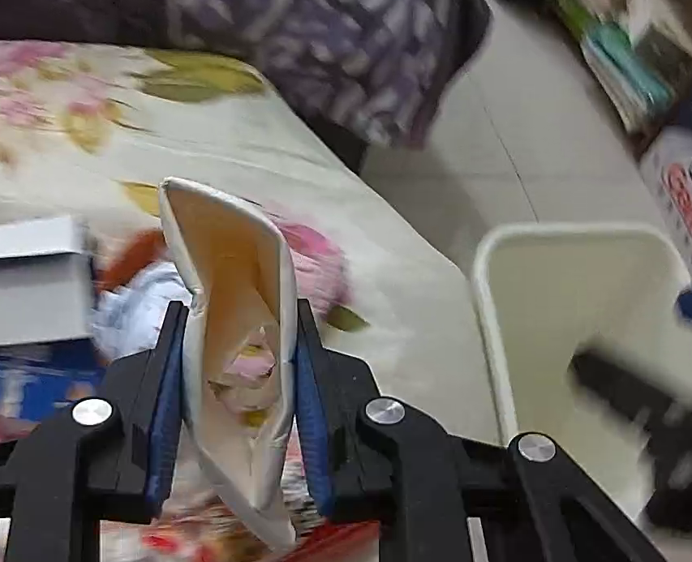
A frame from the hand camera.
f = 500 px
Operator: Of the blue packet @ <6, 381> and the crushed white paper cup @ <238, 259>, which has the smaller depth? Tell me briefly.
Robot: The crushed white paper cup is closest.
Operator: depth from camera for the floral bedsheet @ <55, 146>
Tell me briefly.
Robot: Approximately 0.283 m.
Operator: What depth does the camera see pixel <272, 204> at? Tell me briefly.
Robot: Around 0.315 m.
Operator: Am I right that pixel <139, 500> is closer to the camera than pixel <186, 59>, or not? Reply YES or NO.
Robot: YES.
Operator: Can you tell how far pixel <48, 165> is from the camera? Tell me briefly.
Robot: Depth: 0.274 m.
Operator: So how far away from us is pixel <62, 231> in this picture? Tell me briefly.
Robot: 0.217 m.
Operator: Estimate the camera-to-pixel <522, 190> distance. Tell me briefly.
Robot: Approximately 0.744 m.
